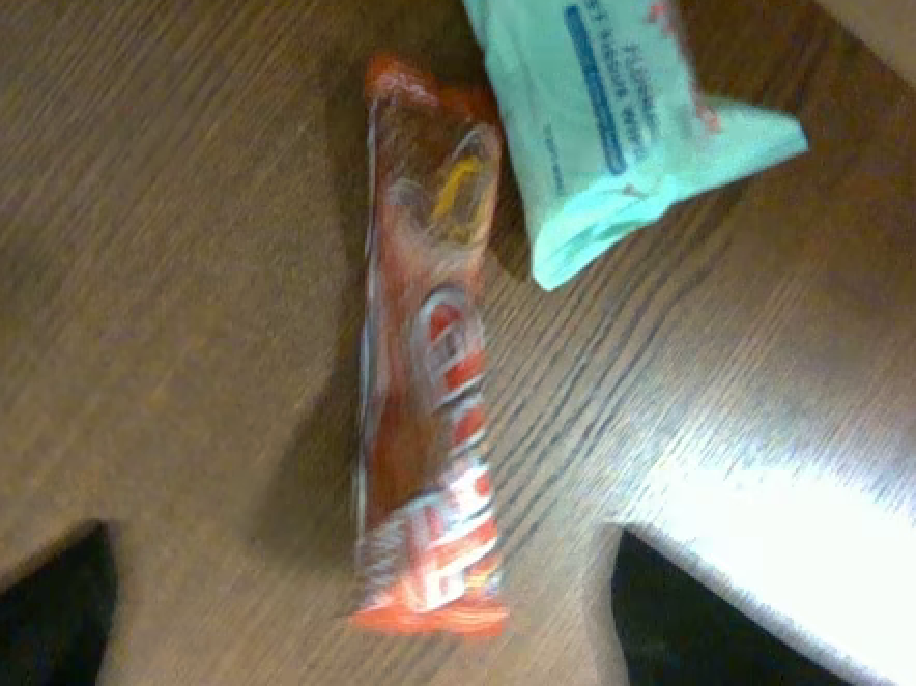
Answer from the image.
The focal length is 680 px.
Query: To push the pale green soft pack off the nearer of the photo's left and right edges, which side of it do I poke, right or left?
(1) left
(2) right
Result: (1)
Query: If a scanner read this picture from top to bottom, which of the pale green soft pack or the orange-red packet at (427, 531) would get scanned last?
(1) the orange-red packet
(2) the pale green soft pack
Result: (1)
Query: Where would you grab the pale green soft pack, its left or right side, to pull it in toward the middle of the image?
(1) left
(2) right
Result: (1)
